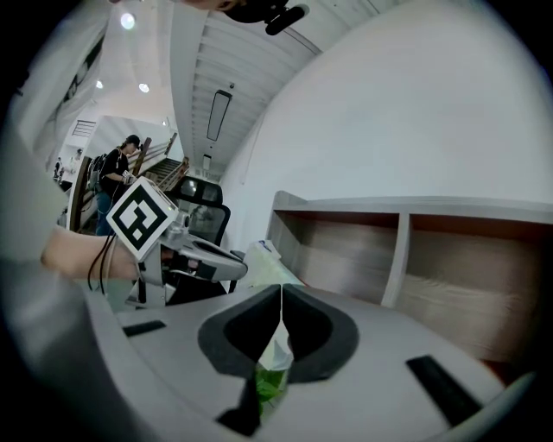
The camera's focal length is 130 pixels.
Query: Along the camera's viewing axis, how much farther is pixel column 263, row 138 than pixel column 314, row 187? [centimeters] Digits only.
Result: 70.6
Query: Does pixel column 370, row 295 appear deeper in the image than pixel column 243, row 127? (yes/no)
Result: No.
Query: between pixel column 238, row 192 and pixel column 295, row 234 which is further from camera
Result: pixel column 238, row 192
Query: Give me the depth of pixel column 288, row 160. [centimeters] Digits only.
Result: 64.1
